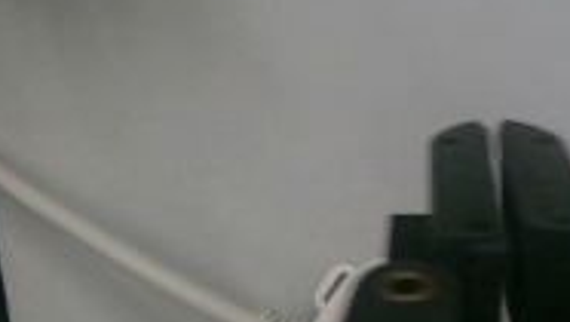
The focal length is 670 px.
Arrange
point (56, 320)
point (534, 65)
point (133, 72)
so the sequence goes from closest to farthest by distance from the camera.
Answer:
point (56, 320)
point (534, 65)
point (133, 72)

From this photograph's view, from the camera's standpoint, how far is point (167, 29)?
0.279 meters

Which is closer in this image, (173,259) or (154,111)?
(173,259)

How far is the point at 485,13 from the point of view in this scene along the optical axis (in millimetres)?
263

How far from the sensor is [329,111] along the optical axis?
0.247 meters

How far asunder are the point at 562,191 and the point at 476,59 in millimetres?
183

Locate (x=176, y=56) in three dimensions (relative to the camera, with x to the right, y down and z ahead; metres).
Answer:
(-0.041, -0.041, 0.270)

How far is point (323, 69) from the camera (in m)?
0.258

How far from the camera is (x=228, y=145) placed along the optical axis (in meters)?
0.245

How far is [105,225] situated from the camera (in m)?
0.233

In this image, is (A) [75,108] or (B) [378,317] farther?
(A) [75,108]

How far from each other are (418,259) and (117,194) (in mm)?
176

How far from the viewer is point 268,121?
248 millimetres

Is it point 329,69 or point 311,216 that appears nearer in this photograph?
point 311,216

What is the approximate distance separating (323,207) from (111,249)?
65 mm

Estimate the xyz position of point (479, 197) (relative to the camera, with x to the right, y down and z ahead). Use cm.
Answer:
(2.4, 0.5, 8.0)

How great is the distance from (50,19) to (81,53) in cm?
2.5

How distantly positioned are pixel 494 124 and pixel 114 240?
0.132 metres

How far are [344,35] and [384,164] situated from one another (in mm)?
63

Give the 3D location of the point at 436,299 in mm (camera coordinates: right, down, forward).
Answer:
(15, 14, 67)

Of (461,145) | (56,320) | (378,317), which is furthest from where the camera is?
(56,320)

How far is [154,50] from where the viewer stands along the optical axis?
27.3 centimetres

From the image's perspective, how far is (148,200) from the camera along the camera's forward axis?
0.776 feet
